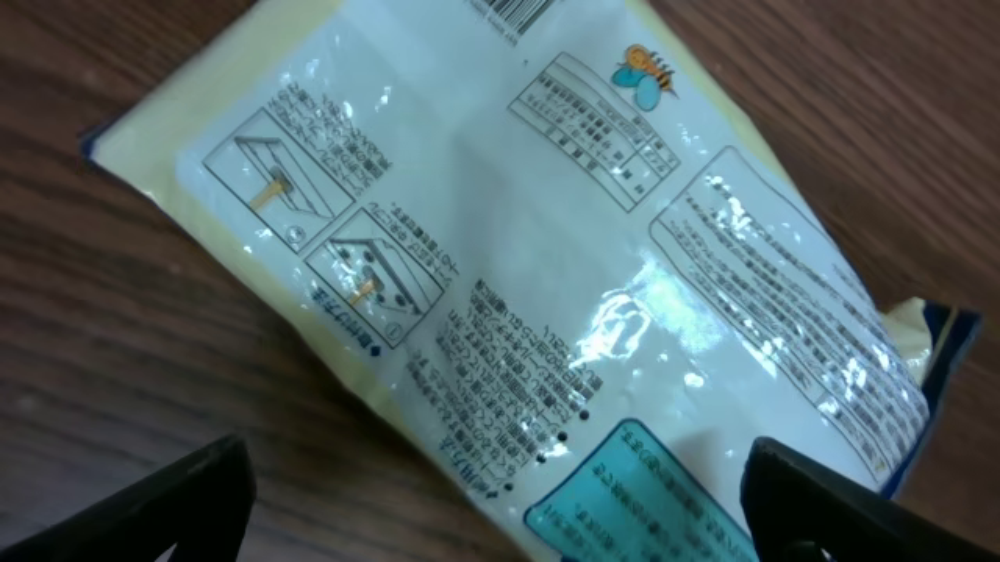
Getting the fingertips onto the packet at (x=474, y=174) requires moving 0.5 cm to the left, 4.4 cm up and 4.9 cm forward.
